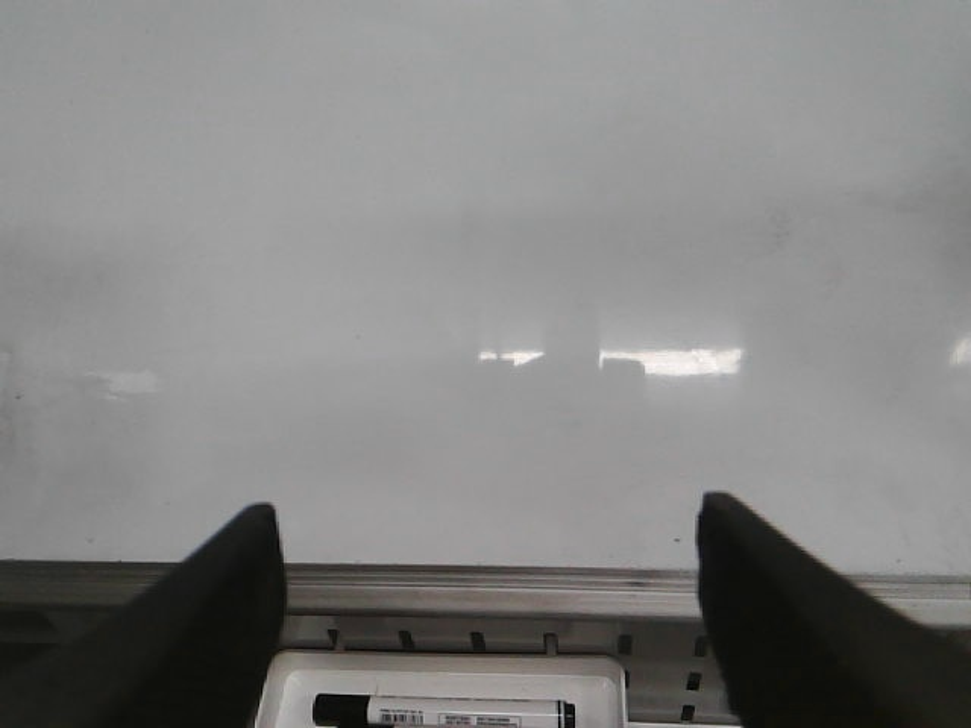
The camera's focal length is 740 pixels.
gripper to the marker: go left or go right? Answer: left
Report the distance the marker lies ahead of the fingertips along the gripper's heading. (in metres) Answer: 0.224 m
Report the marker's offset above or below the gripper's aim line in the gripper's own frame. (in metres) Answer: down: 0.261 m
